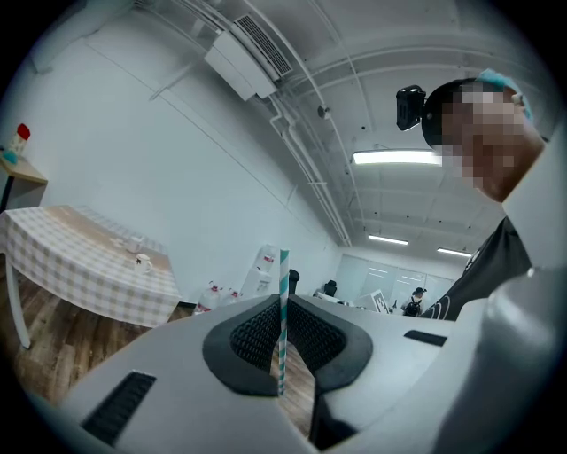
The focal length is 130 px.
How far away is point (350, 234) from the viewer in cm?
469.5

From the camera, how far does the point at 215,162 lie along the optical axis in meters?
1.504

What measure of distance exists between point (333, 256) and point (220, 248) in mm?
4172

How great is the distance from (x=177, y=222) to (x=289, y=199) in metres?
1.923

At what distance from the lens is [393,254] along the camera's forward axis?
3.846m

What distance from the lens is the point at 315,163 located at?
7.308 ft

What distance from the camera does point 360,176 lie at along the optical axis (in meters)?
2.943

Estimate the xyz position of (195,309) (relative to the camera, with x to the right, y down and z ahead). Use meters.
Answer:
(-1.152, 1.079, 1.405)

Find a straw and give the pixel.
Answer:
(283,275)

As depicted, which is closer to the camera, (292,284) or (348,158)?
(292,284)

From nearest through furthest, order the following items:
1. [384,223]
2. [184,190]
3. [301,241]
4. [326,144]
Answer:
[184,190] < [326,144] < [301,241] < [384,223]

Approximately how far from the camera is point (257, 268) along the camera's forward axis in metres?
2.109

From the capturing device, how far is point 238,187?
1.800 metres

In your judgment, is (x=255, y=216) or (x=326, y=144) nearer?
(x=255, y=216)

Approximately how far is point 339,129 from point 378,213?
9.875 ft

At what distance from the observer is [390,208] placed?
3334 millimetres

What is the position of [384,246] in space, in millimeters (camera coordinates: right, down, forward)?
(3624, 697, 4137)

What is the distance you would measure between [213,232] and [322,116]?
198.2 cm
